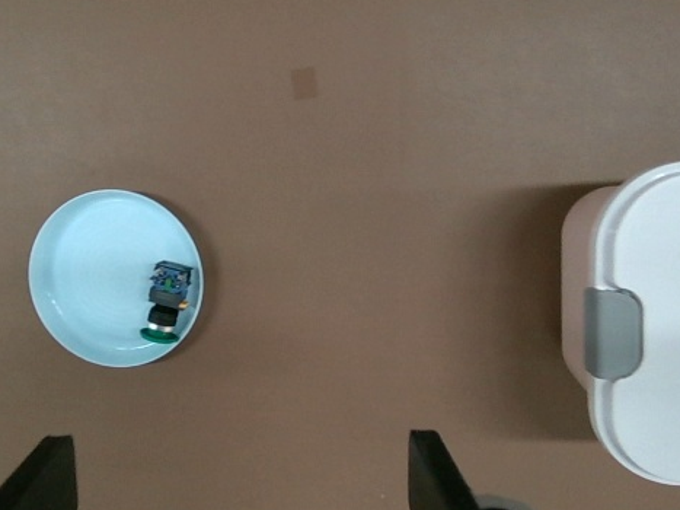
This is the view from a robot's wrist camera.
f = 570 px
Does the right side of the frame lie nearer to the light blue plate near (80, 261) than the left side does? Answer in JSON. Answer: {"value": "no"}
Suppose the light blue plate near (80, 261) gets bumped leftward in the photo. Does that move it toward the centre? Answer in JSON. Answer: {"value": "no"}
